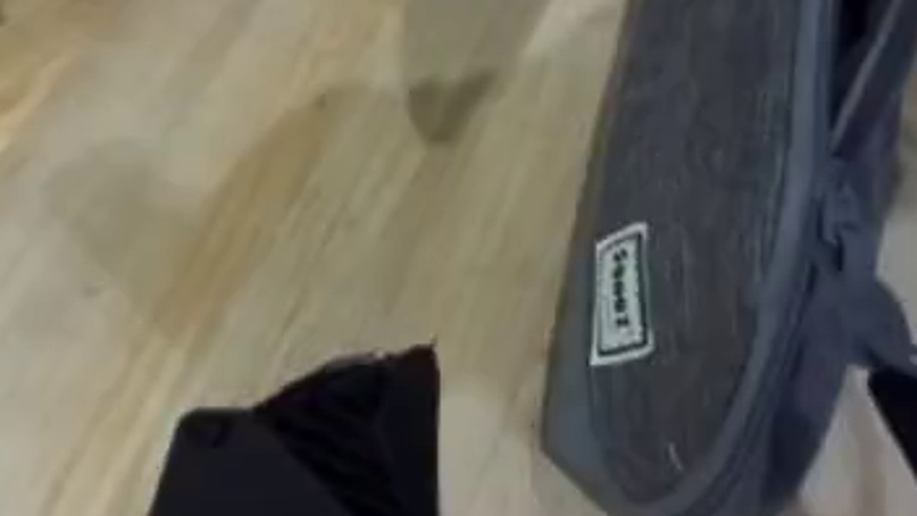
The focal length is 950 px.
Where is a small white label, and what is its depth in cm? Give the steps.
Location: (621, 342)
Edges: (622, 230), (622, 360)
Size in the image = 360 - 230 = 130 px
Actual size ≈ 3.6 cm
Distance = focal length × actual size / size in the image = 950 × 3.6 / 130 = 26.3 cm
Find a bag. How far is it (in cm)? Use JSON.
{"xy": [725, 303], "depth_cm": 22.2}
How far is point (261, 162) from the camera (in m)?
0.311
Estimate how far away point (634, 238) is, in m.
0.255
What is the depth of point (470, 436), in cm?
28.2
